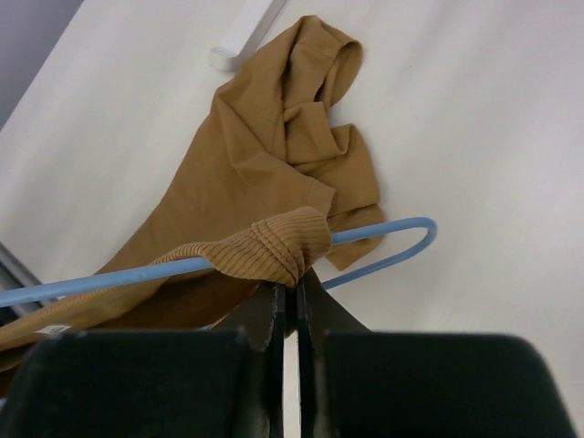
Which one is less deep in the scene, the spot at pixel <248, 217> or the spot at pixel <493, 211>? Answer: The spot at pixel <493, 211>, by the look of it.
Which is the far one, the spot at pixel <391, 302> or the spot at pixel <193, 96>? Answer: The spot at pixel <193, 96>.
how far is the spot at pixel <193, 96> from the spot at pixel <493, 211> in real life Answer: Around 32.9 cm.
